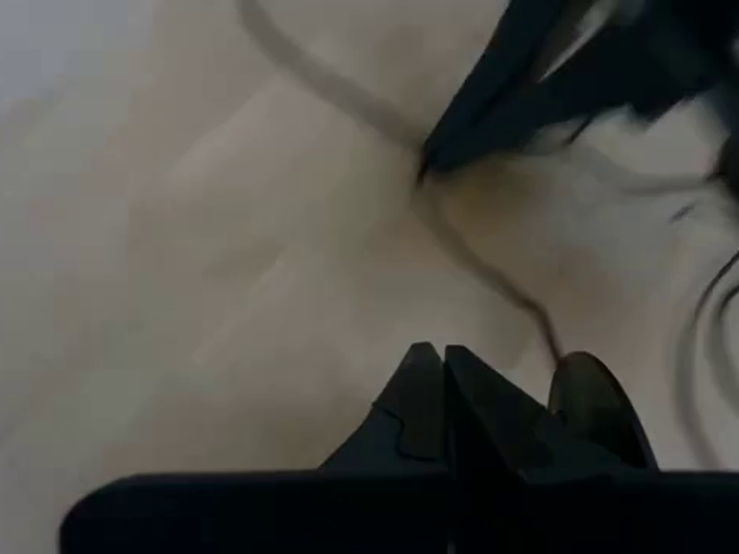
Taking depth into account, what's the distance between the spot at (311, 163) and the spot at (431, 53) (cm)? about 7.5 cm
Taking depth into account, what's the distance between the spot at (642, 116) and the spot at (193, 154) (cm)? about 14.4 cm
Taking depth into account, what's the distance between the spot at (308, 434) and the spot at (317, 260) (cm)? about 5.4 cm
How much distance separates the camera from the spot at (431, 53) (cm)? about 20.1 cm
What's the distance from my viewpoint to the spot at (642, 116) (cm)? about 15.4 cm
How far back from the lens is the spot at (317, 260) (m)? about 0.163 m
